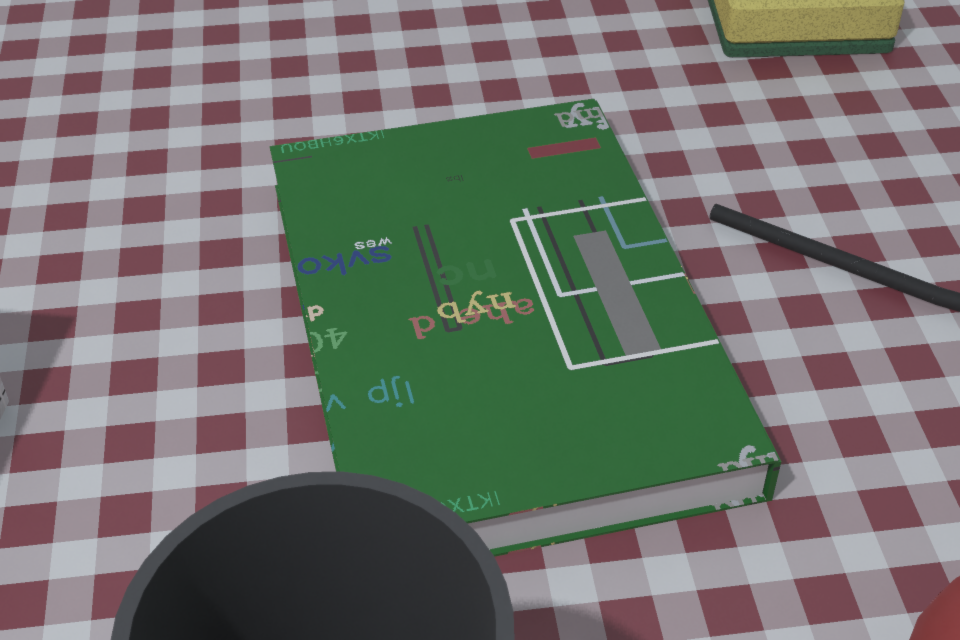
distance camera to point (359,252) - 17.1 inches
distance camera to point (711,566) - 14.6 inches
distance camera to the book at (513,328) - 16.1 inches
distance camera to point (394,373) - 15.6 inches
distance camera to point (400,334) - 16.0 inches
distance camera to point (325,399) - 15.3 inches
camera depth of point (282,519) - 10.0 inches
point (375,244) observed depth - 17.2 inches
